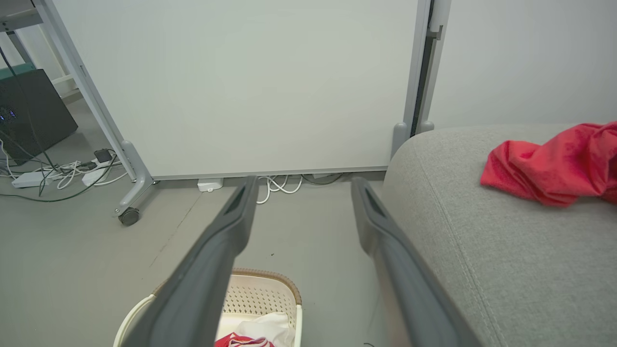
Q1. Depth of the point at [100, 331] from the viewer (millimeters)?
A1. 529 millimeters

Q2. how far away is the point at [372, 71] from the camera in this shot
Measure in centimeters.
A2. 64.2 centimeters

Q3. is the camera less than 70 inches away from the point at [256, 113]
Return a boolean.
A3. true

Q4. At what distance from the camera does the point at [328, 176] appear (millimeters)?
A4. 927 millimeters

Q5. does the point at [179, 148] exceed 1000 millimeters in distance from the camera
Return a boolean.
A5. false

